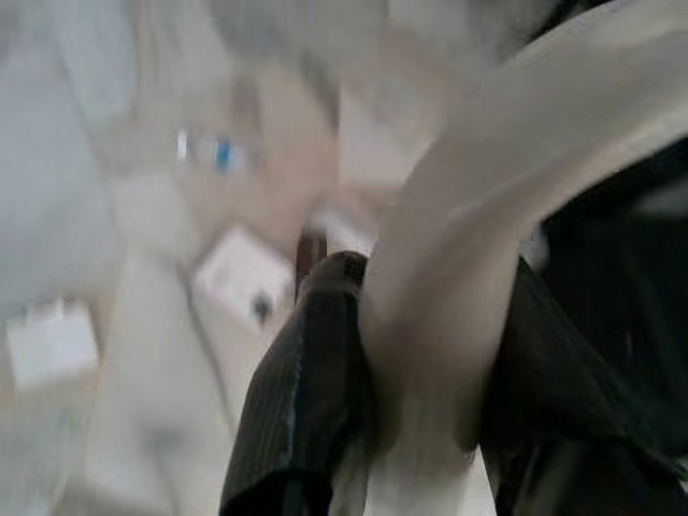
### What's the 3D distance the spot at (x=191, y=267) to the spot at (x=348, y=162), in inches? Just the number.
14.8

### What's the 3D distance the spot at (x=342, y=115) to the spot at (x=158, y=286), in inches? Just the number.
20.4

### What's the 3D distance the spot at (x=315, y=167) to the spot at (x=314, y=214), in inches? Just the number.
4.2

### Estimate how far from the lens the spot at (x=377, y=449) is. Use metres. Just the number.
0.067

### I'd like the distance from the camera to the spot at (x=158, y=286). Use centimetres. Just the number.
70.2

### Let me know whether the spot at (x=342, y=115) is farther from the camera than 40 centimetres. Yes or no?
yes

